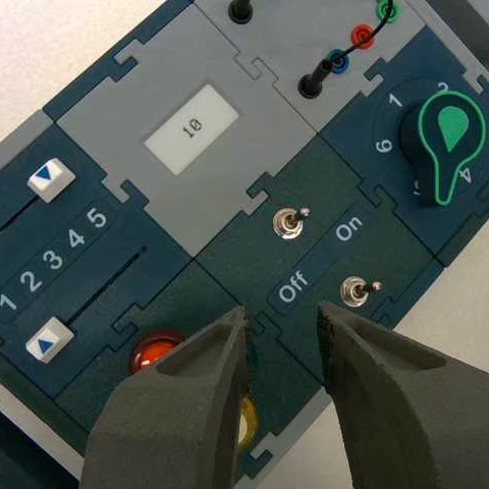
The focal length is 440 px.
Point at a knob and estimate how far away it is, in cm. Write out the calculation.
Location: (443, 126)
Opposite edges: (416, 177), (465, 96)
Span in the image = sqrt((465 - 416)^2 + (177 - 96)^2) = 95 px
Real span ≈ 5.2 cm
Distance = focal length * real span / span in the image = 440 * 5.2 / 95 = 24.1 cm
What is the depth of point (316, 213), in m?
0.25
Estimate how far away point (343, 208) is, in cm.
25.1
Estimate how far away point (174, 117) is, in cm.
23.6
